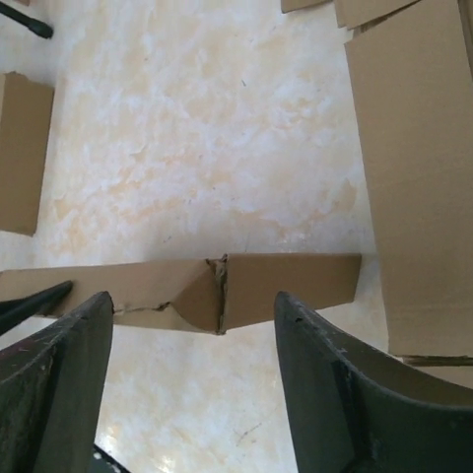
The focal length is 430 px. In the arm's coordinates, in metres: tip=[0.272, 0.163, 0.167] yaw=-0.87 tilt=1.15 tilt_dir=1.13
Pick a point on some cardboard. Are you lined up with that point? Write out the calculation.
Cardboard: pixel (174, 295)
Going straight down, the gripper lands at: (366, 293)
Offset right in the picture ≈ -0.016 m
Offset up in the picture ≈ 0.000 m
Picture right, in the arm's axes = (cos(yaw), sin(yaw)) = (cos(-0.87), sin(-0.87)) = (0.645, -0.764)
Picture up, in the arm's axes = (-sin(yaw), cos(yaw)) = (0.764, 0.645)
Move = offset right × picture right + offset up × picture up = -0.016 × (0.645, -0.764) + 0.000 × (0.764, 0.645) = (-0.010, 0.012) m
Target = tip + move = (0.272, 0.163) + (-0.010, 0.012) = (0.262, 0.175) m
Distance to move = √((-0.010)² + 0.012²) = 0.016 m
Lined up (within 0.02 m)? 0.016 < 0.02, so yes
